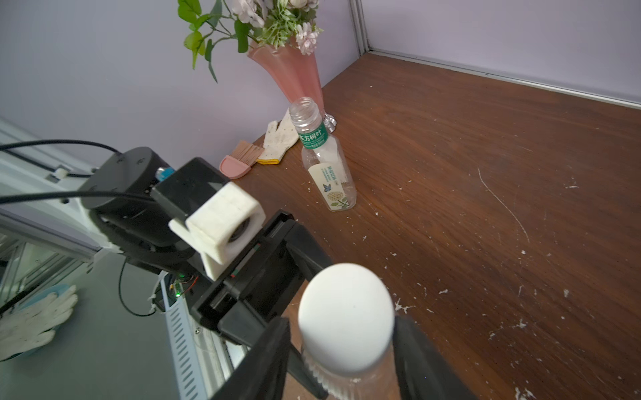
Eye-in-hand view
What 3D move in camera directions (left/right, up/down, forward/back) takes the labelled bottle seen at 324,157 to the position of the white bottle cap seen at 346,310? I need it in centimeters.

Right: 2cm, down: 10cm and back: 26cm

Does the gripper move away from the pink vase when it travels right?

Yes

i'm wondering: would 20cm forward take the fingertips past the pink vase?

No

